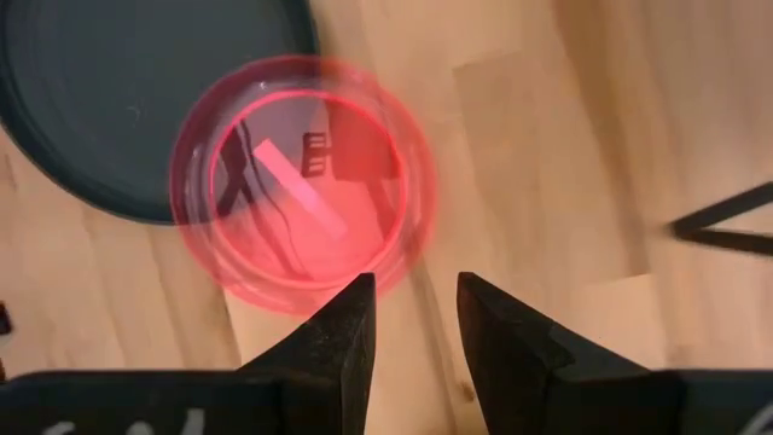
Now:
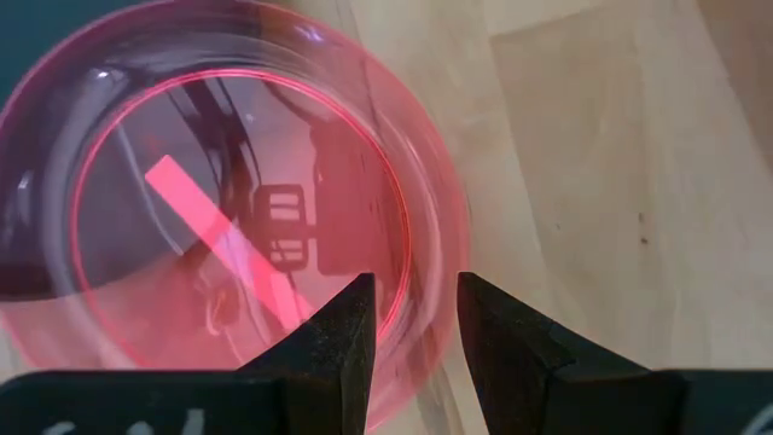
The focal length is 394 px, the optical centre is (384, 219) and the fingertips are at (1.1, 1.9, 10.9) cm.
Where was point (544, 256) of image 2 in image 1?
[481, 198]
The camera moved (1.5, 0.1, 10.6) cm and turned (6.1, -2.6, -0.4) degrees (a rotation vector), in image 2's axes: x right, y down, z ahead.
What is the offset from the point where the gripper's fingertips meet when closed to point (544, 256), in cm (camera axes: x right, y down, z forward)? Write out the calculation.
Match in image 1: (481, 198)
Lens distortion: small
Without the rotation = (481, 198) rotated by (-6.1, 2.6, 0.4) degrees = (500, 241)
Shift in x = 500 - 544 = -44 px
Pixels from centre = 500 - 384 = 116 px
Depth = (focal length * move right - pixels from centre * move ahead) / shift = (394 * 1.5 - 116 * 10.6) / (-44) = (591 - 1229.6) / (-44) = -638.6 / (-44) = 14.5 cm
Right of the camera = (x - centre x) * depth / focal length = (544 - 384) * 14.5 / 394 = 5.9 cm
Down from the camera = (y - centre y) * depth / focal length = (256 - 219) * 14.5 / 394 = 1.4 cm
From the fingertips = (right, down, depth) - fingertips = (5.9, 1.4, 14.5) - (1.1, 1.9, 10.9) = (4.8, -0.5, 3.6) cm
Between the fingers? no
